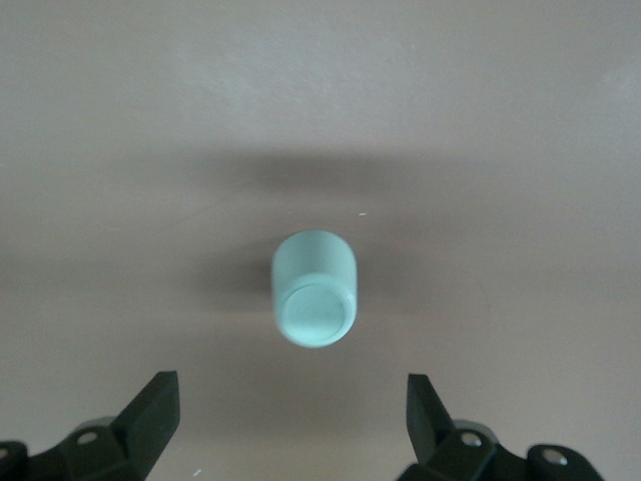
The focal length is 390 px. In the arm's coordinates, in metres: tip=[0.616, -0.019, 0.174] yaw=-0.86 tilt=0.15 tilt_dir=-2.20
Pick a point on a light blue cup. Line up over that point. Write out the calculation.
Light blue cup: pixel (314, 263)
Going straight down, the gripper lands at: (300, 296)
Gap right in the picture ≈ 0.011 m
Gap up in the picture ≈ 0.011 m
Picture right, in the arm's axes = (cos(yaw), sin(yaw)) = (cos(-0.86), sin(-0.86)) = (0.652, -0.758)
Picture up, in the arm's axes = (-sin(yaw), cos(yaw)) = (0.758, 0.652)
Move = gap right × picture right + gap up × picture up = 0.011 × (0.652, -0.758) + 0.011 × (0.758, 0.652) = (0.016, -0.001) m
Target = tip + move = (0.616, -0.019) + (0.016, -0.001) = (0.632, -0.020) m
Distance to move = √(0.016² + (-0.001)²) = 0.016 m
Lined up before the move (within 0.02 m)? 0.016 < 0.02, so yes
